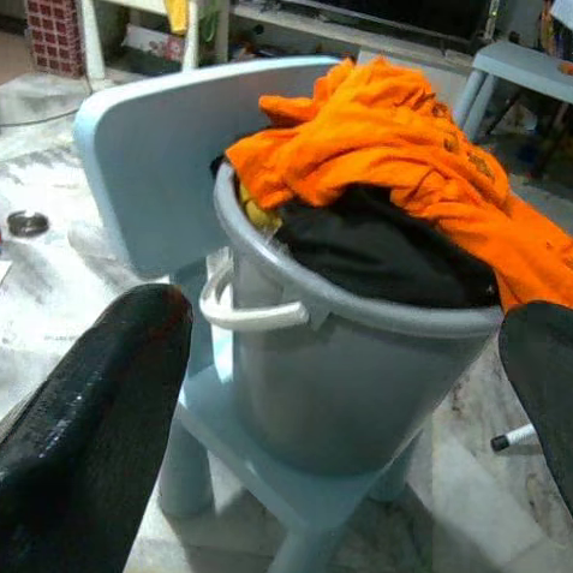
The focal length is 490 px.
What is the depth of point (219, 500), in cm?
79.1
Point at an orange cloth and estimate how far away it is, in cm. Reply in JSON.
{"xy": [372, 125], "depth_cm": 37.8}
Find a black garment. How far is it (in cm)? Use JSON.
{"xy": [362, 243], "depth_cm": 33.6}
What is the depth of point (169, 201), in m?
0.458
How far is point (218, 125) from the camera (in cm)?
47.0
